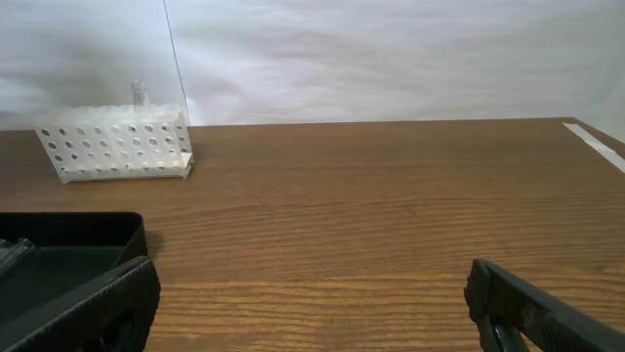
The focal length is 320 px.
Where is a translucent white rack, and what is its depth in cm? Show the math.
Pixel: (107, 142)
Opposite edges: (43, 145), (188, 139)
Size in the image = √((188 − 43)² + (145 − 139)²) = 145 px
Real size ≈ 19.6 cm
Distance = focal length × real size ÷ size in the image = 320 × 19.6 ÷ 145 = 43.3 cm
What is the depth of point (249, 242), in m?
0.354
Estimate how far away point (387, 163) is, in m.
0.496
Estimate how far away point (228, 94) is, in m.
0.602
